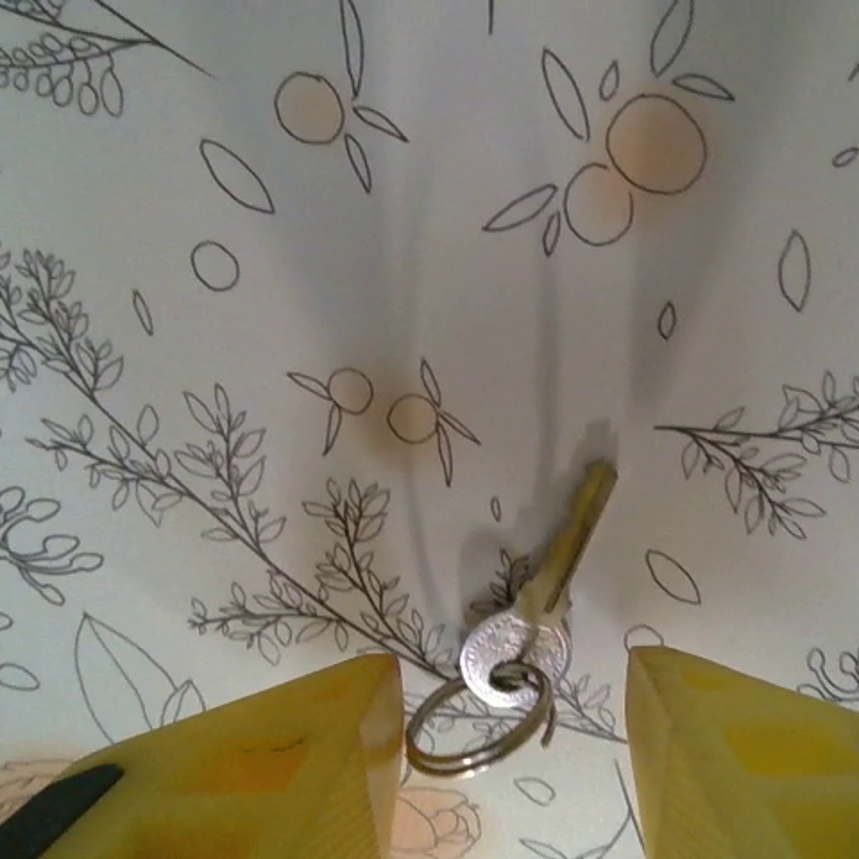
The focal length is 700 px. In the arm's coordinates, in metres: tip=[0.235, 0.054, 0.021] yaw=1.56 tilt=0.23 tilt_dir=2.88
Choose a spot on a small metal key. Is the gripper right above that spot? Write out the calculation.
Small metal key: at (528, 634)
Going straight down, the gripper lands at: (510, 648)
Offset right in the picture ≈ 0.003 m
Offset up in the picture ≈ 0.002 m
Picture right, in the arm's axes = (cos(yaw), sin(yaw)) = (cos(1.56), sin(1.56)) = (0.011, 1.000)
Picture up, in the arm's axes = (-sin(yaw), cos(yaw)) = (-1.000, 0.011)
Move = offset right × picture right + offset up × picture up = 0.003 × (0.011, 1.000) + 0.002 × (-1.000, 0.011) = (-0.002, 0.003) m
Target = tip + move = (0.235, 0.054) + (-0.002, 0.003) = (0.233, 0.057) m
Length of the move = √((-0.002)² + 0.003²) = 0.004 m
Lined up (within 0.02 m)? 0.004 < 0.02, so yes
